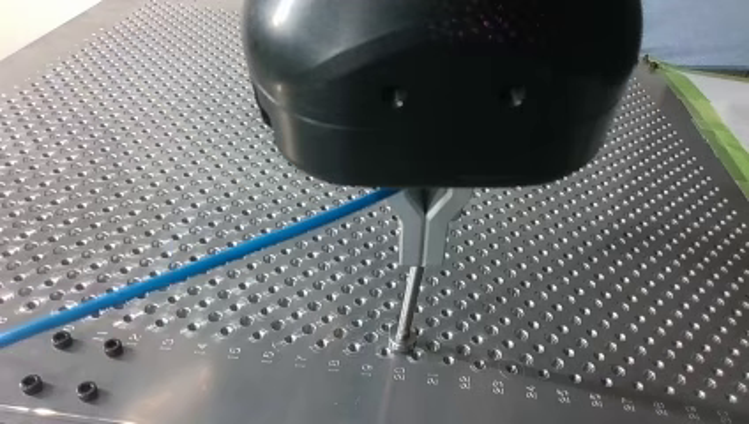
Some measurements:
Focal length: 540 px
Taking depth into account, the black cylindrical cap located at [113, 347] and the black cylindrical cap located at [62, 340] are 2.9cm apart.
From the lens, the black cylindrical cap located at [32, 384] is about 28.6cm away.
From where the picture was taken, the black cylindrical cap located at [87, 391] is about 29.0cm away.
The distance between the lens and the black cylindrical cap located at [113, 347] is 31.2cm.
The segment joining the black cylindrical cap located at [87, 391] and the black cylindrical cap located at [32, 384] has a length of 2.8cm.
